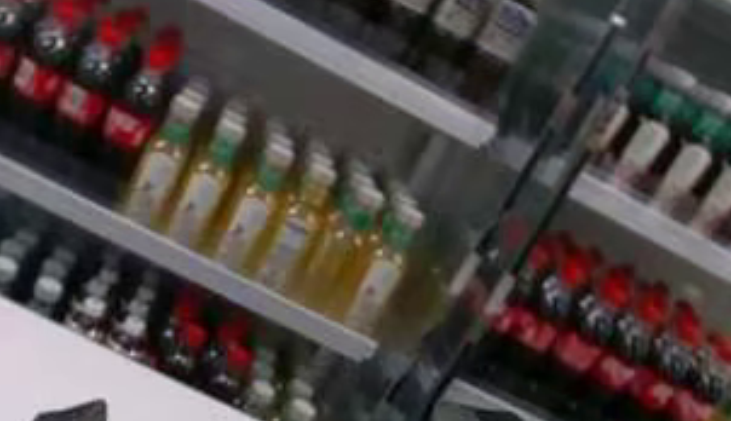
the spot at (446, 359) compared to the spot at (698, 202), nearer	the spot at (446, 359)
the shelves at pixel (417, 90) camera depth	1130 mm
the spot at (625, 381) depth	1295 mm
